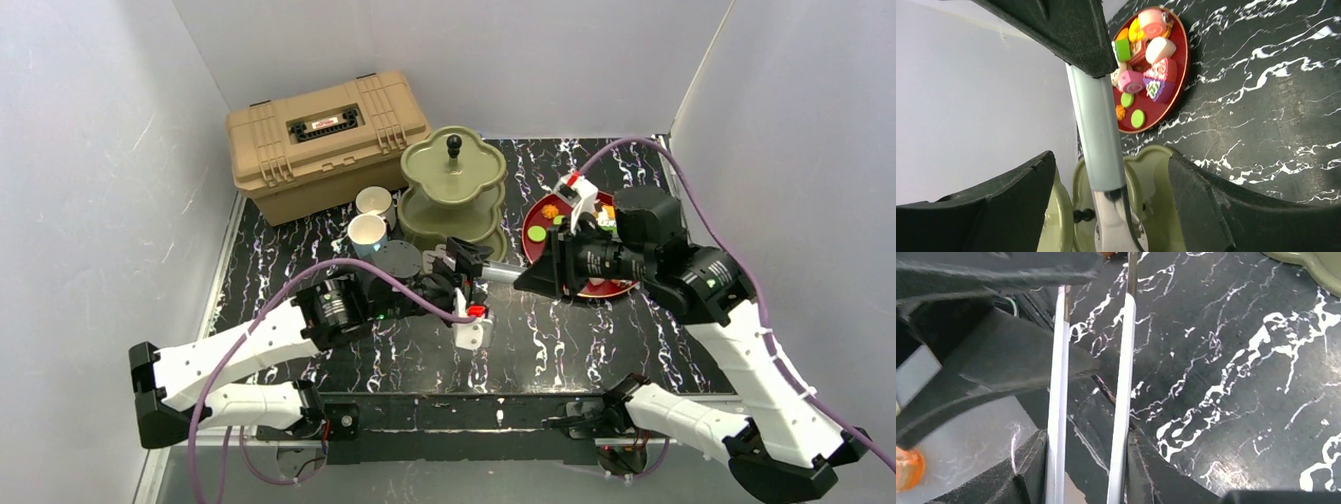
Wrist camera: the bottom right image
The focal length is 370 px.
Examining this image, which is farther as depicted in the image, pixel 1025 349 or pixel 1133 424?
pixel 1133 424

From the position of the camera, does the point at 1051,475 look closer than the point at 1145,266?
Yes

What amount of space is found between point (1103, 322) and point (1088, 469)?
0.686 feet

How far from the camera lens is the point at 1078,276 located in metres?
0.14

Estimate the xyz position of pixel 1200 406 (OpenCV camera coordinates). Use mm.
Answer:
(99, 35, 452)

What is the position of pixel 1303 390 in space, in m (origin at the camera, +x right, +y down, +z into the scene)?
(0.197, 0.014, 0.401)

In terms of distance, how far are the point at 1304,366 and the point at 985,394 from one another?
340 millimetres

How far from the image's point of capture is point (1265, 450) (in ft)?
1.35

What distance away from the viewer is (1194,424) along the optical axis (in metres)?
0.45

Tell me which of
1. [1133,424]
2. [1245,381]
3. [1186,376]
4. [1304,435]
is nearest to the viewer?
[1304,435]

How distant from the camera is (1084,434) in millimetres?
524

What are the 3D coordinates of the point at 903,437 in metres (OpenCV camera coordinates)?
(-0.114, 0.032, 0.191)

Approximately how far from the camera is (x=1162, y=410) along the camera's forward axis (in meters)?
0.47

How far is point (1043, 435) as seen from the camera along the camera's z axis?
0.13m

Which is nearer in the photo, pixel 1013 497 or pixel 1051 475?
pixel 1013 497

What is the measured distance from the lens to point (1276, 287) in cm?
42.9

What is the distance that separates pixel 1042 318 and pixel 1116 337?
4.72 inches

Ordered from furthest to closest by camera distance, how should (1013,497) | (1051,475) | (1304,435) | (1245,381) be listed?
(1245,381), (1304,435), (1051,475), (1013,497)

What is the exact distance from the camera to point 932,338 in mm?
195

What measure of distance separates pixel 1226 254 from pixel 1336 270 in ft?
0.40

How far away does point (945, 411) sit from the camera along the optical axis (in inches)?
7.86

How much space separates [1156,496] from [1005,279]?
93mm

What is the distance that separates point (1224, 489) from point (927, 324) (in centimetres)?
35.9
